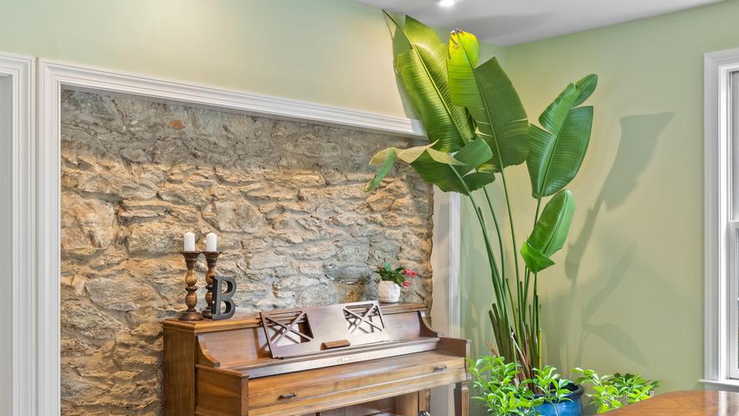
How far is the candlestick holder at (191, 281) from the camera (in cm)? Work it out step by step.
Endpoints: (190, 251), (190, 320)
Real span ≈ 33.4 cm
Apparent span = 320 − 251 = 69 px
Focal length ≈ 760 px
Depth = focal length × real span ÷ apparent span = 760 × 33.4 ÷ 69 = 367.9 cm
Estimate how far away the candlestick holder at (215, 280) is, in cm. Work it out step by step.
Endpoints: (217, 250), (217, 319)
Real span ≈ 33.6 cm
Apparent span = 319 − 250 = 69 px
Depth = focal length × real span ÷ apparent span = 760 × 33.6 ÷ 69 = 370.1 cm
